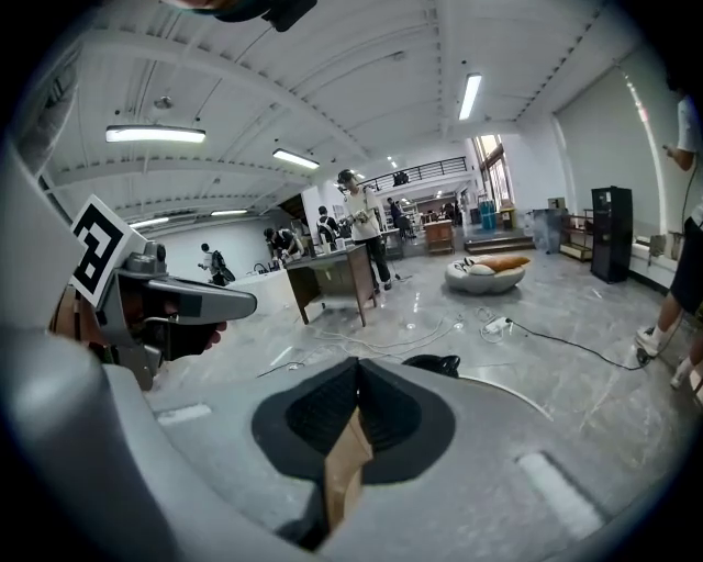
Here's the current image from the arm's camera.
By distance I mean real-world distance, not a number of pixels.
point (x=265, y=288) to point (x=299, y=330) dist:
1.1 m
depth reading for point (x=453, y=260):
2.9 m
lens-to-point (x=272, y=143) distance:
2.3 m
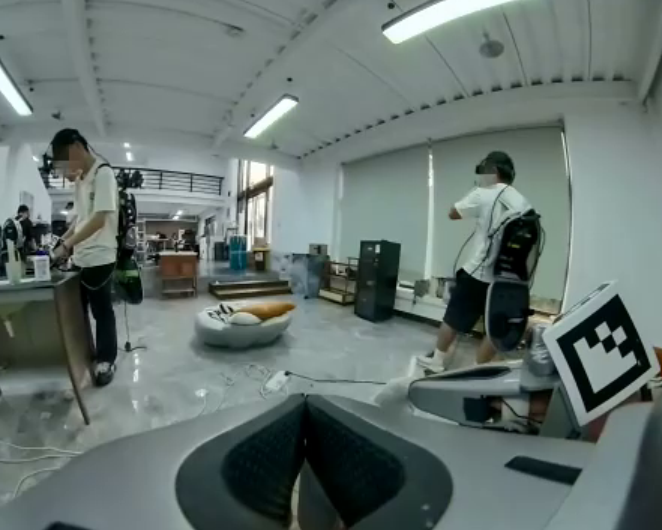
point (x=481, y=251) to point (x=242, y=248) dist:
5.0 m
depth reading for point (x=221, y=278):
4.0 m
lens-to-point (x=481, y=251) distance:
1.4 m
